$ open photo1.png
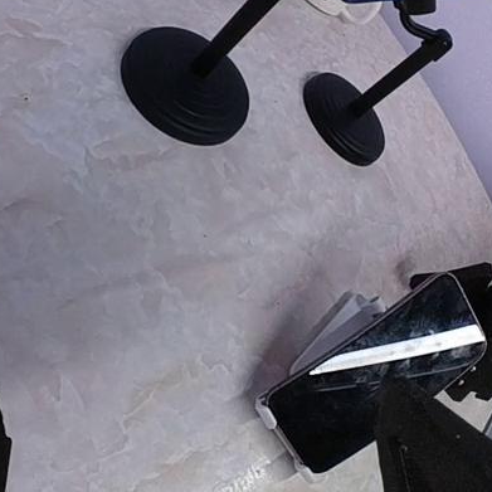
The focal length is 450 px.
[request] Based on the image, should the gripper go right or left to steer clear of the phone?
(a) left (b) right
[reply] a
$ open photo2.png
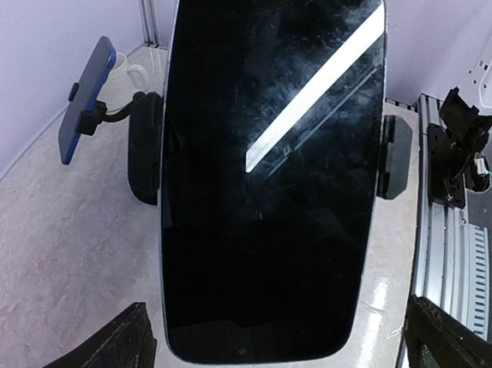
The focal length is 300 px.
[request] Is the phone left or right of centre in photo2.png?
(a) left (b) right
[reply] a
